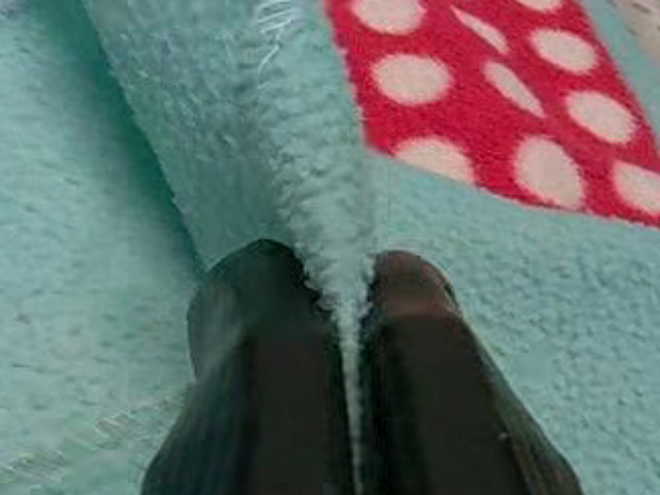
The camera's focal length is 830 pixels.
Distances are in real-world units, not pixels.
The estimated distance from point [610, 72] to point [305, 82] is 17 centimeters.
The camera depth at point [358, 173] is 9 centimeters.
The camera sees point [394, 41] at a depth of 21 centimeters.
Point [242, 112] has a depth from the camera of 10 centimeters.
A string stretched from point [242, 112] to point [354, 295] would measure 3 centimeters.
